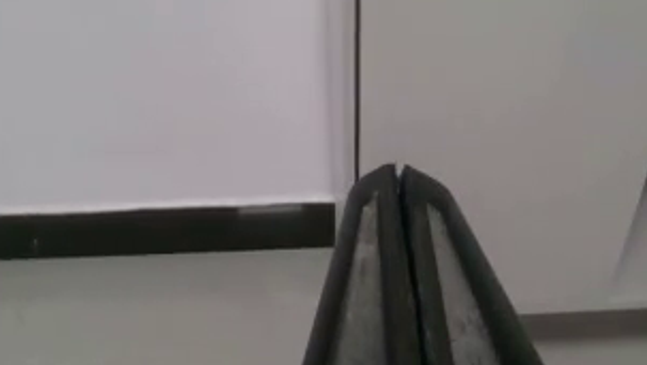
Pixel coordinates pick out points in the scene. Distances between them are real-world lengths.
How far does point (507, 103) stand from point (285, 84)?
236 mm

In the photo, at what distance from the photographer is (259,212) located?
2.042 feet

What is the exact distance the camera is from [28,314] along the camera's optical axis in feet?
1.943

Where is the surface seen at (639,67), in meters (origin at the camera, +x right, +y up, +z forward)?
(0.166, 0.061, 0.364)

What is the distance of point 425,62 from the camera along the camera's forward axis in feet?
1.162

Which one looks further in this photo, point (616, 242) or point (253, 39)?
point (253, 39)

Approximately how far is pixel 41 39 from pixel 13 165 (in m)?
0.120

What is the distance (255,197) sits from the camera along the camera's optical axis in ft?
2.038

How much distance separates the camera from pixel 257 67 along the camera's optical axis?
0.556m

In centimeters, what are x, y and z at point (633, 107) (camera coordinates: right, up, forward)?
(16.9, 4.1, 37.8)

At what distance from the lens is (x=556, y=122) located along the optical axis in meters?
0.380

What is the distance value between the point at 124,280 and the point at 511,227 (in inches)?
14.12

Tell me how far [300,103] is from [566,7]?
272 mm

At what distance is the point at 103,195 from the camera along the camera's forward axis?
0.610 m

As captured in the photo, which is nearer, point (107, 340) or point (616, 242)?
point (616, 242)

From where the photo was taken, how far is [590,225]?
1.396 ft

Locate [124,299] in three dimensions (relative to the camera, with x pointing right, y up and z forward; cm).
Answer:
(-17.4, -10.3, 60.2)

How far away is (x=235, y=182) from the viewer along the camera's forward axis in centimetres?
61.3

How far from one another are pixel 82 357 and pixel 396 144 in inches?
13.30

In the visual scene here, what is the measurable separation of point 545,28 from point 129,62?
331 millimetres

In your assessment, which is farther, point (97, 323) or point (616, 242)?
point (97, 323)
